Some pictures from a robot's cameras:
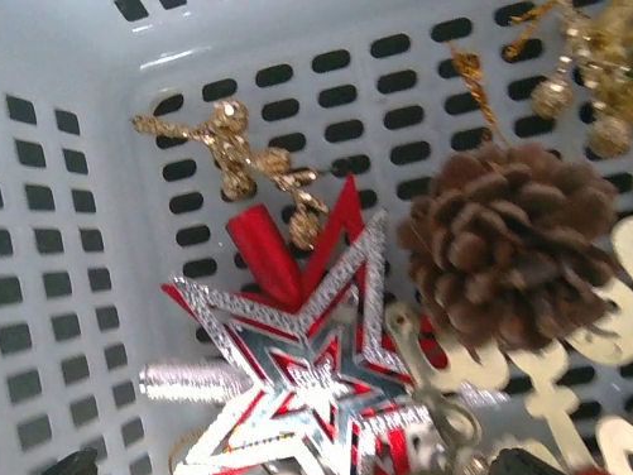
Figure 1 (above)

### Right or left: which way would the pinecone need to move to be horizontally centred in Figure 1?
Left.

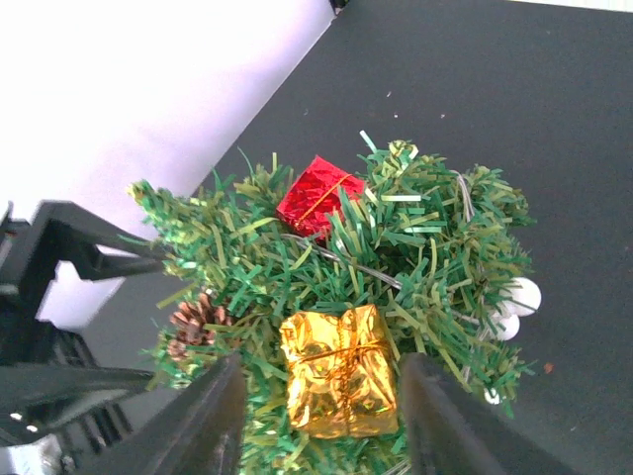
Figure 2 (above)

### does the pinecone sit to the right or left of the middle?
Left.

